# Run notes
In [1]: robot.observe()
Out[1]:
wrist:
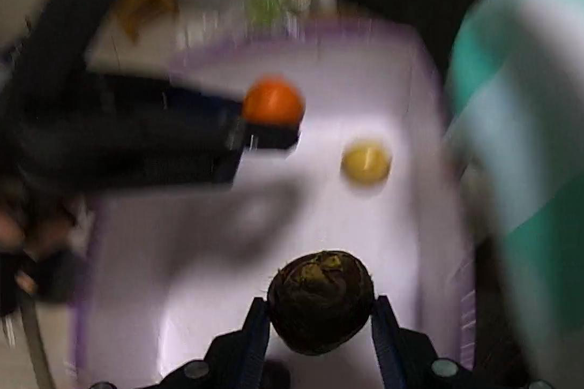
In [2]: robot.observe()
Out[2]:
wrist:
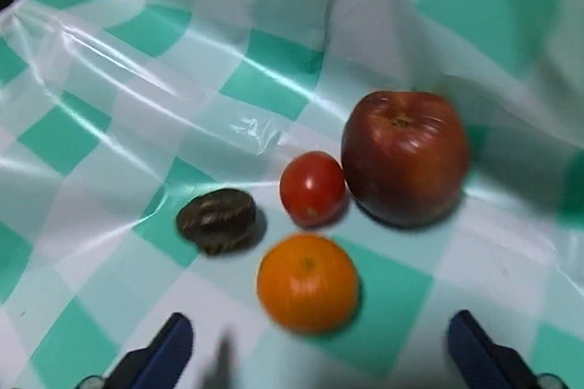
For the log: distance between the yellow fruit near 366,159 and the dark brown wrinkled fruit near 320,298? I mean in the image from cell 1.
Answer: About 8.4 in apart.
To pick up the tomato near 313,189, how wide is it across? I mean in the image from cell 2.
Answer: roughly 1.3 in
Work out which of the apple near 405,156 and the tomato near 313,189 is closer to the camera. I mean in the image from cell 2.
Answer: It looks like the apple is nearer.
